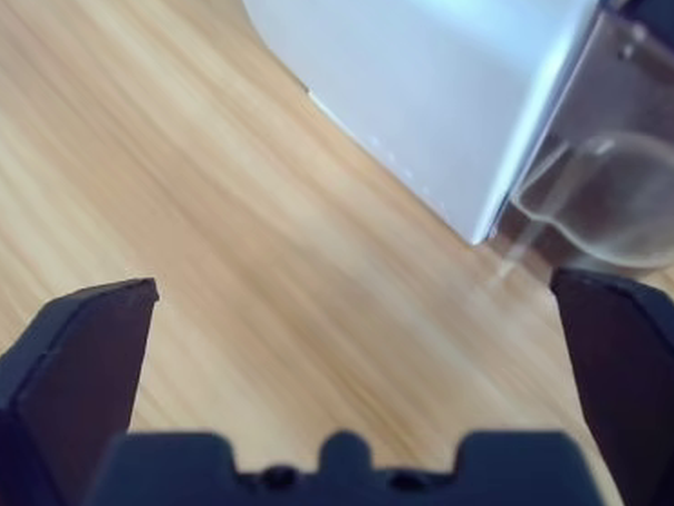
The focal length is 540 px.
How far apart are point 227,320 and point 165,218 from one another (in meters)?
0.068

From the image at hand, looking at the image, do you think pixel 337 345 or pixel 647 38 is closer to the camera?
pixel 647 38

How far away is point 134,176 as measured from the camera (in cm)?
30.9

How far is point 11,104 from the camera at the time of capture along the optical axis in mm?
332

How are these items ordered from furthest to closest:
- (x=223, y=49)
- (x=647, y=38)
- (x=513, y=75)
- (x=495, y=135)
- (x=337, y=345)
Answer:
(x=223, y=49)
(x=337, y=345)
(x=495, y=135)
(x=513, y=75)
(x=647, y=38)

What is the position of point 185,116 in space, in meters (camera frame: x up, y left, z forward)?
(0.076, 0.086, 0.315)

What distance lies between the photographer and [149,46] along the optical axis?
0.331m

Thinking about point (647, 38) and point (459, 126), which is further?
point (459, 126)

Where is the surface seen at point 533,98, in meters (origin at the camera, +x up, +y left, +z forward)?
(0.040, -0.052, 0.146)

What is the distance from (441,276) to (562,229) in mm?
82

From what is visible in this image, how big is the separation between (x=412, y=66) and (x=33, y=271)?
0.237m

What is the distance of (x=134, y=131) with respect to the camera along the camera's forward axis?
0.317 metres

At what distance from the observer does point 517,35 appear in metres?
0.135

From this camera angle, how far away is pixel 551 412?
24.9 cm

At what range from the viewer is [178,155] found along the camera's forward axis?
30.9 cm

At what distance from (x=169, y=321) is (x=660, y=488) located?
245 millimetres

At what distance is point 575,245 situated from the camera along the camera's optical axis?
8.04 inches

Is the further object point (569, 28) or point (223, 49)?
point (223, 49)

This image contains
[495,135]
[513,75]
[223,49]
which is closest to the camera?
[513,75]

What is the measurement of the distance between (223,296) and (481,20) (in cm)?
19.0

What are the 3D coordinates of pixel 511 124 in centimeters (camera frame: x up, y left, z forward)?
(3.7, -5.1, 16.2)

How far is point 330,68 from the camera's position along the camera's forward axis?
0.253 metres

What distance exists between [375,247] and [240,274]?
73mm
